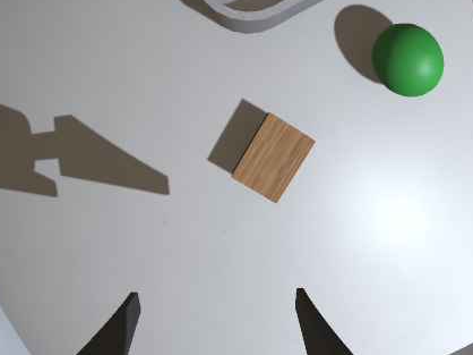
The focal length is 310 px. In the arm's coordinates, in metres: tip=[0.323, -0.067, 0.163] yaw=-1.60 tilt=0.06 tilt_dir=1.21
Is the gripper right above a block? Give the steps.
Block: at (273, 158)
Spot straight below the gripper: (228, 228)
Error right in the picture ≈ 0.041 m
Error up in the picture ≈ 0.071 m
Picture right, in the arm's axes = (cos(yaw), sin(yaw)) = (cos(-1.60), sin(-1.60)) = (-0.029, -1.000)
Picture up, in the arm's axes = (-sin(yaw), cos(yaw)) = (1.000, -0.029)
Move = error right * picture right + error up * picture up = 0.041 * (-0.029, -1.000) + 0.071 * (1.000, -0.029) = (0.070, -0.043) m
Target = tip + move = (0.323, -0.067) + (0.070, -0.043) = (0.393, -0.110) m
Distance to move = sqrt(0.070^2 + (-0.043)^2) = 0.082 m
Lined up (within 0.02 m)? 0.082 >= 0.02, so no
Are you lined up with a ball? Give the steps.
Ball: at (407, 59)
Spot straight below the gripper: (228, 228)
Error right in the picture ≈ 0.147 m
Error up in the picture ≈ 0.155 m
Picture right, in the arm's axes = (cos(yaw), sin(yaw)) = (cos(-1.60), sin(-1.60)) = (-0.029, -1.000)
Picture up, in the arm's axes = (-sin(yaw), cos(yaw)) = (1.000, -0.029)
Move = error right * picture right + error up * picture up = 0.147 * (-0.029, -1.000) + 0.155 * (1.000, -0.029) = (0.151, -0.151) m
Target = tip + move = (0.323, -0.067) + (0.151, -0.151) = (0.474, -0.218) m
Distance to move = sqrt(0.151^2 + (-0.151)^2) = 0.214 m
Lined up (within 0.02 m)? 0.214 >= 0.02, so no
